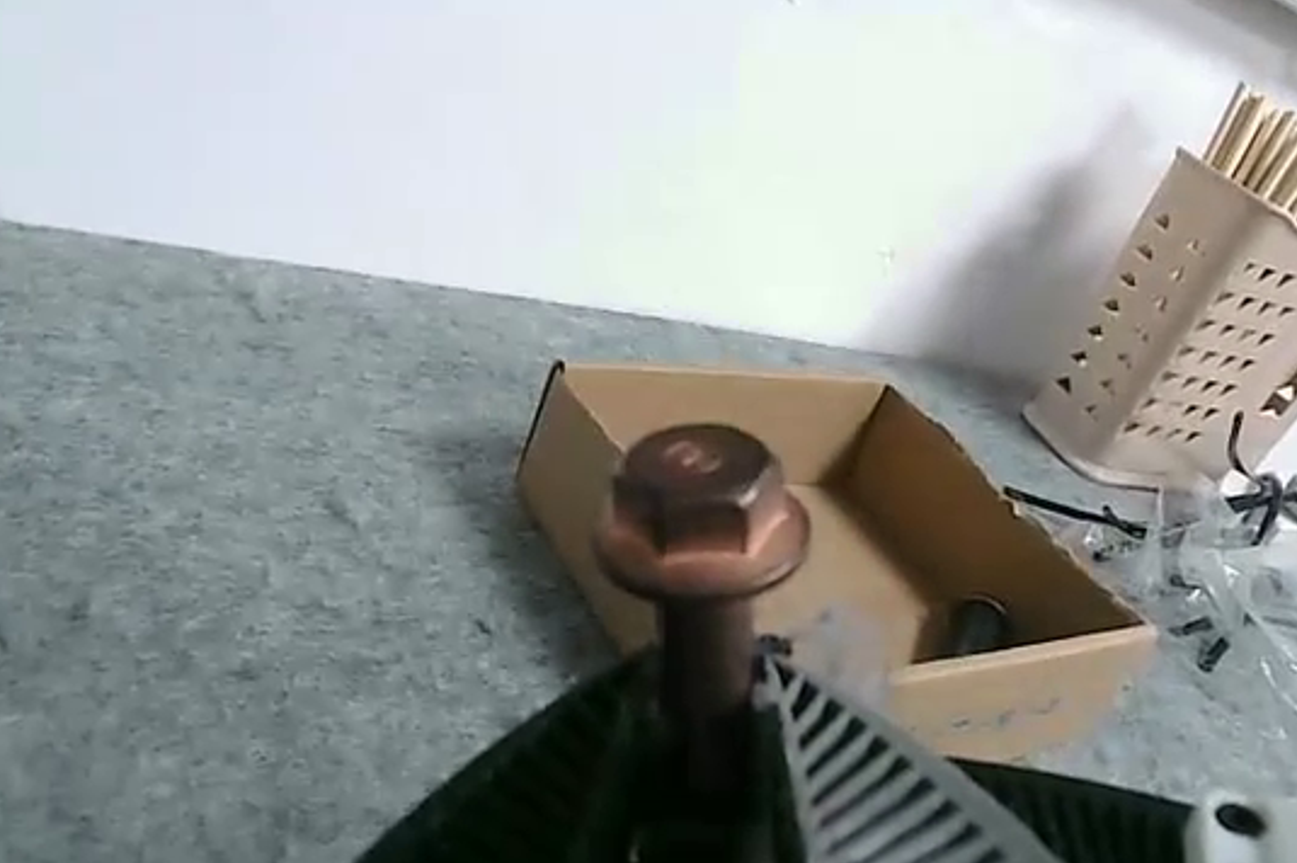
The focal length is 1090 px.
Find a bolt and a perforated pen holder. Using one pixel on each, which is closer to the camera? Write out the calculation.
Bolt: at (704, 519), depth ≈ 10.3 cm
Perforated pen holder: at (1225, 275), depth ≈ 51.5 cm
Depths: 10.3 < 51.5
Closer to the camera: bolt
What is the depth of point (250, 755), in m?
0.25
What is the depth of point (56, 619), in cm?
26.1
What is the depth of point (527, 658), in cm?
31.3
